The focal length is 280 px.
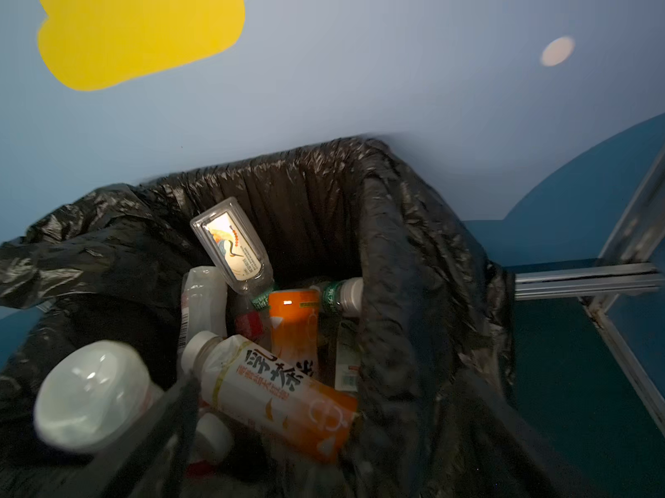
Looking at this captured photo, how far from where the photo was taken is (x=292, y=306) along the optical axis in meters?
0.29

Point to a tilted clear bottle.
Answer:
(232, 245)

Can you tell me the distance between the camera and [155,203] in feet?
1.05

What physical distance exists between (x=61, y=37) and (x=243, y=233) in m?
0.27

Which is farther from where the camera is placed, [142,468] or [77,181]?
[77,181]

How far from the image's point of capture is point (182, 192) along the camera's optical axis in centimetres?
32.9

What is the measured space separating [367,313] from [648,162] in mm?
431

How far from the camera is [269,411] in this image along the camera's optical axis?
0.20 metres

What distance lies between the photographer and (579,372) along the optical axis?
1.490 feet

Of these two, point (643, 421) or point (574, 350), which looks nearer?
point (643, 421)

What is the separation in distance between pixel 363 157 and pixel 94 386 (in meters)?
0.26

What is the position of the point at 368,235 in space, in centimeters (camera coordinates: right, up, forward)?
(2.6, 1.0, 20.8)

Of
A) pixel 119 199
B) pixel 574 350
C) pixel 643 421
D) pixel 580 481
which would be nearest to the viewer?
pixel 580 481

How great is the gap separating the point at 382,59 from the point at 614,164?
0.32 metres

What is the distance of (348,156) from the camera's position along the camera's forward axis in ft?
0.94

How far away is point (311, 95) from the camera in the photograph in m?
0.31

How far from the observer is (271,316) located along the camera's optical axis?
0.982 feet

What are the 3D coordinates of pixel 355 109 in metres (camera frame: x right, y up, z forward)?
(0.027, 0.153, 0.321)
